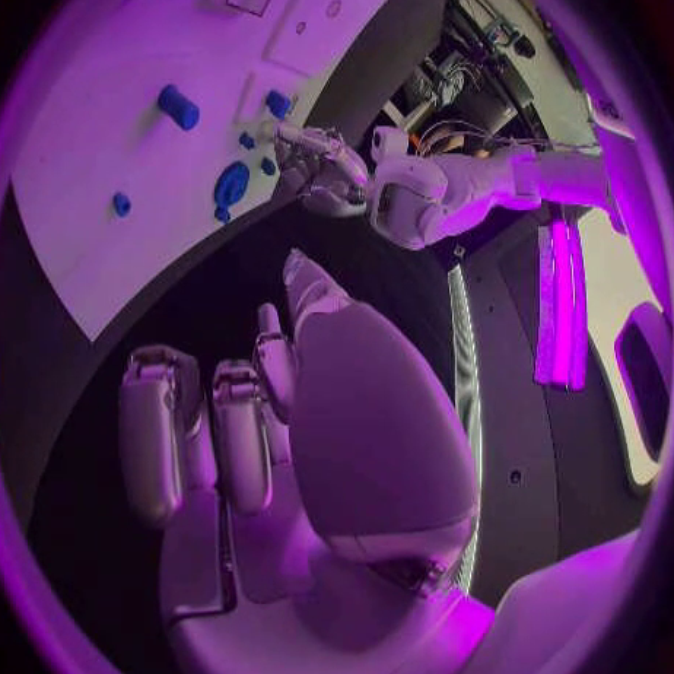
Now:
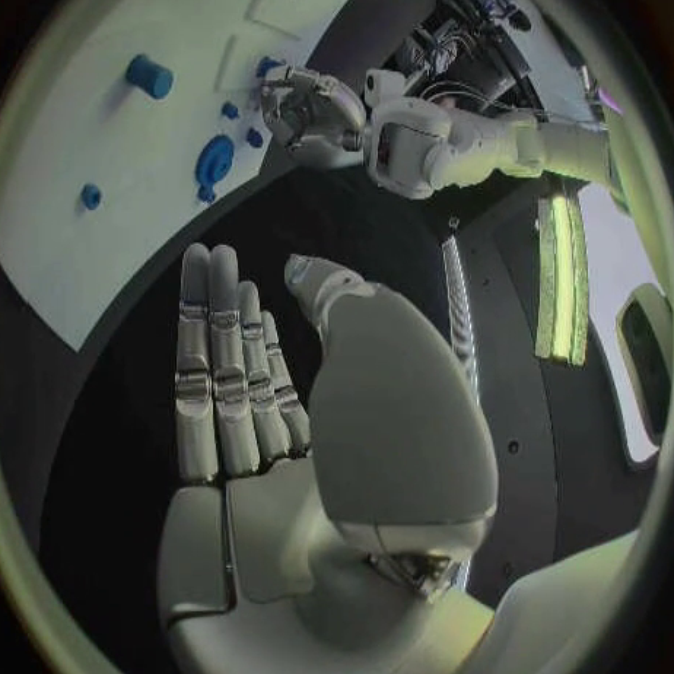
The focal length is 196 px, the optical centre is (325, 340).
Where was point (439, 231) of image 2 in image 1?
[446, 259]
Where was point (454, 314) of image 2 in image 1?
[458, 342]
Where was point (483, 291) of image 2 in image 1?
[487, 318]
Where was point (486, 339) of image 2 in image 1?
[489, 366]
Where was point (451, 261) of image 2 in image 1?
[456, 288]
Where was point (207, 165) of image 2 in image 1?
[224, 188]
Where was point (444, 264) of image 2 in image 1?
[449, 291]
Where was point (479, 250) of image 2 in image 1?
[484, 277]
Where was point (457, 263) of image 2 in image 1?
[462, 289]
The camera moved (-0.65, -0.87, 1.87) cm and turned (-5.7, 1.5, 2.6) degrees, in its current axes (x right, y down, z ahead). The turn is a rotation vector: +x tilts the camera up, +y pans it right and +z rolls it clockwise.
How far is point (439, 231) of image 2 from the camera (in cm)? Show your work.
In image 1: (446, 259)
Lens distortion: too large to triangulate
Estimated depth ≈ 255.7 cm
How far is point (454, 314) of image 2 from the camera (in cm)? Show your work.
In image 1: (458, 342)
Lens distortion: too large to triangulate
Estimated depth ≈ 185.9 cm
